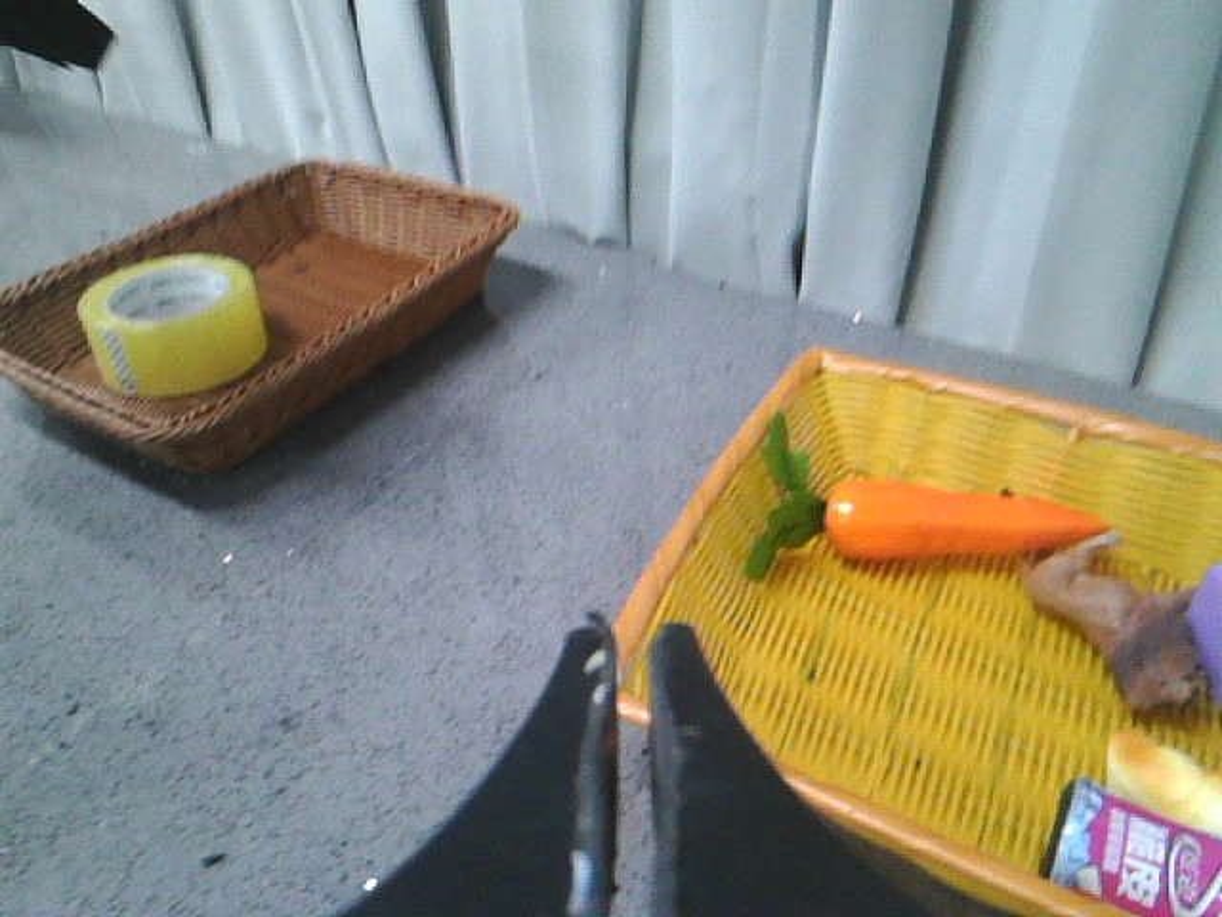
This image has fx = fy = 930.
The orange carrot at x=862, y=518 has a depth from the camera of 47.7 cm.
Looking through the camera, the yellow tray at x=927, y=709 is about 42.4 cm away.
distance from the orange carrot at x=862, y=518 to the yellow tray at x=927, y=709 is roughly 9.9 cm
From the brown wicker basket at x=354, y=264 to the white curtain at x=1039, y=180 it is 51.3 cm.
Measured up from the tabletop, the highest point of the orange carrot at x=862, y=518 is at 4.6 cm.
